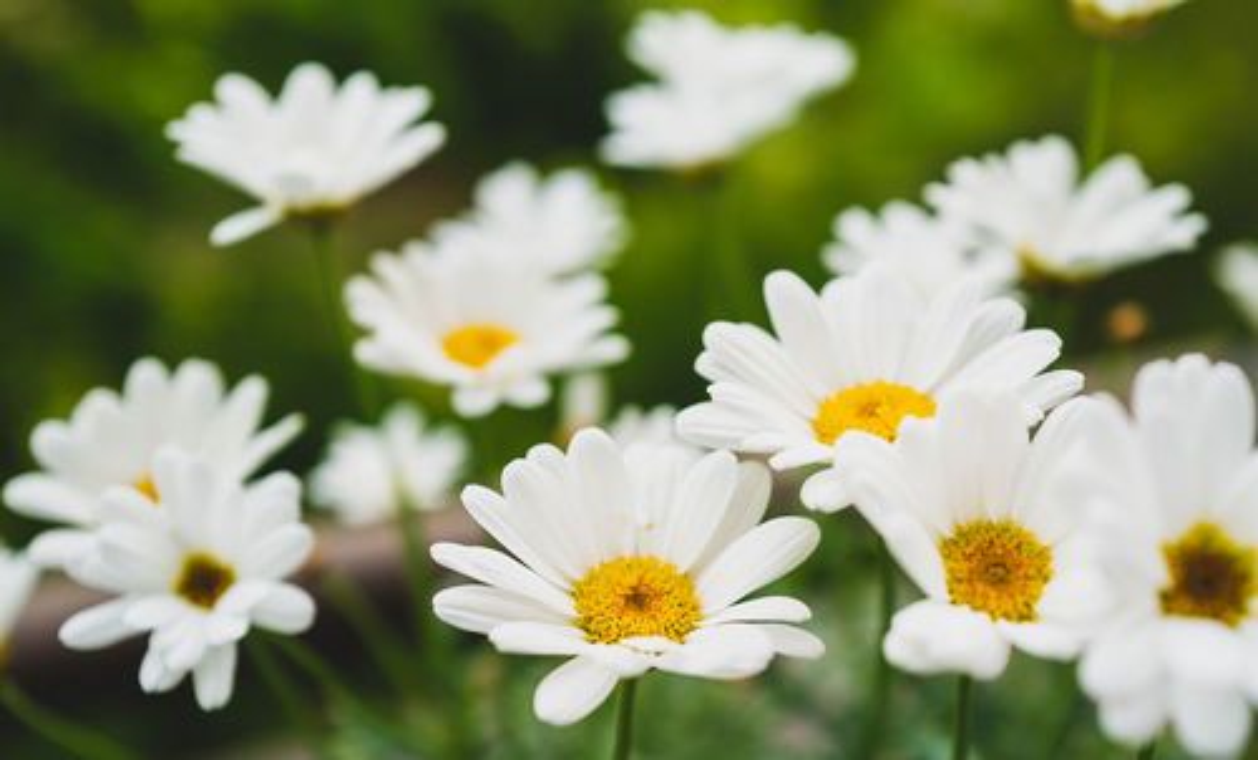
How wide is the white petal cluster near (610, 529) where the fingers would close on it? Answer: approx. 3.8 centimetres
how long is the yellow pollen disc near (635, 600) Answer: approx. 1.3 centimetres
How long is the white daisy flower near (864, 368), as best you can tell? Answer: approx. 4.3 centimetres
